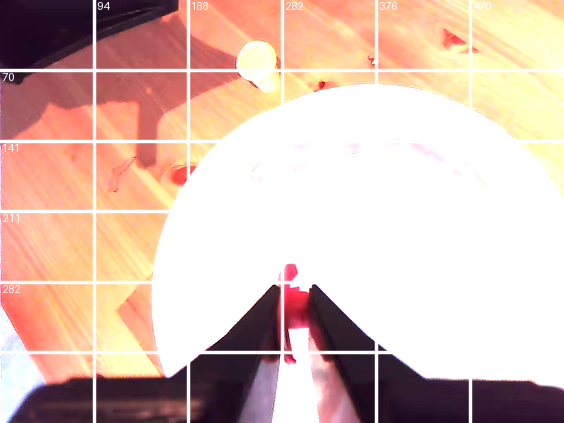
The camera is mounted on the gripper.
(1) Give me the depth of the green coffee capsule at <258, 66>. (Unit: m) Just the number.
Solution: 0.297
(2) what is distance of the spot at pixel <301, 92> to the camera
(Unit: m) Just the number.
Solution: 0.317
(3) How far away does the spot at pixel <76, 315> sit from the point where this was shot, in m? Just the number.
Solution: 0.336
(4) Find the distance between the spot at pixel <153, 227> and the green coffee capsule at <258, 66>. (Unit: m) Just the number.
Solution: 0.154
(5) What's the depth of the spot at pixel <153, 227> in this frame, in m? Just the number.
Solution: 0.332
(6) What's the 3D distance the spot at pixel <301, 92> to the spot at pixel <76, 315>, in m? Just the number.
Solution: 0.262
